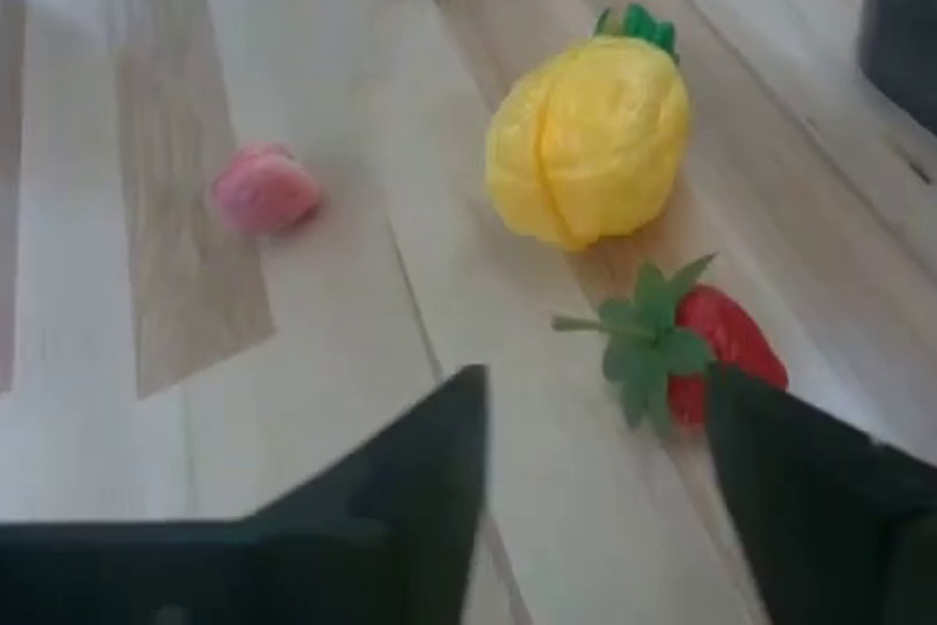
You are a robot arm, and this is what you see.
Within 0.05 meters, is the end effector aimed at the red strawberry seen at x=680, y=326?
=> yes
